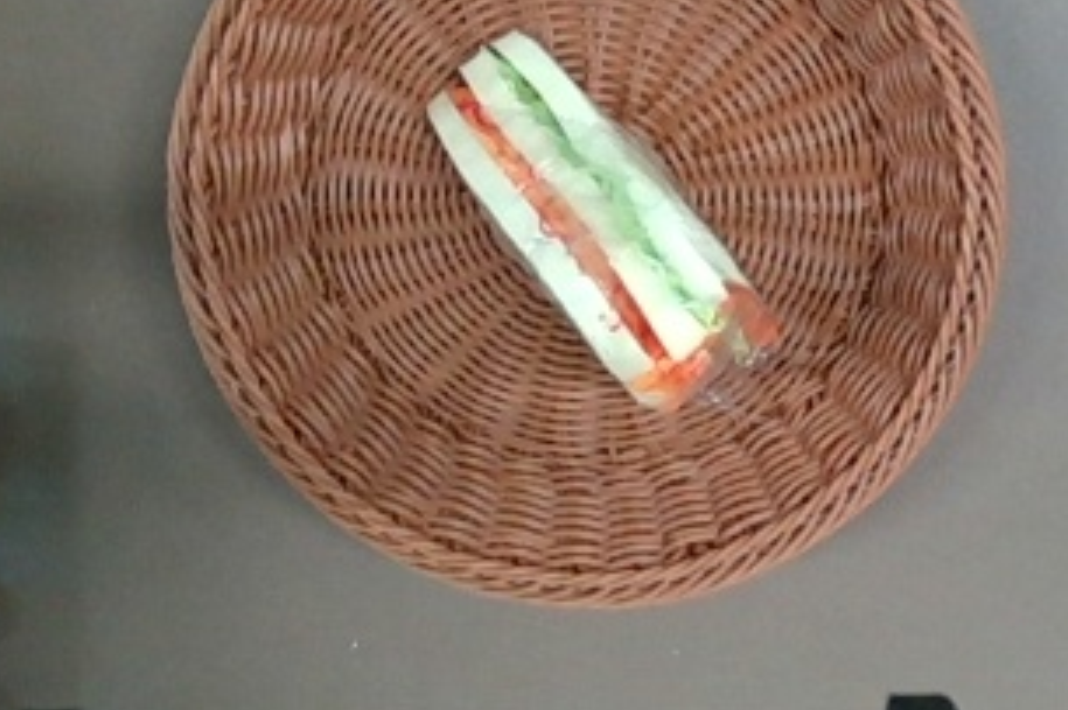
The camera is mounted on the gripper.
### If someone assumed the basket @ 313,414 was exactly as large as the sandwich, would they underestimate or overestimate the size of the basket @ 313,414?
underestimate

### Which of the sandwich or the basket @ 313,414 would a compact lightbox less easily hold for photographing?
the basket

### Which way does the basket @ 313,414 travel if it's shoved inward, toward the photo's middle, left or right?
right

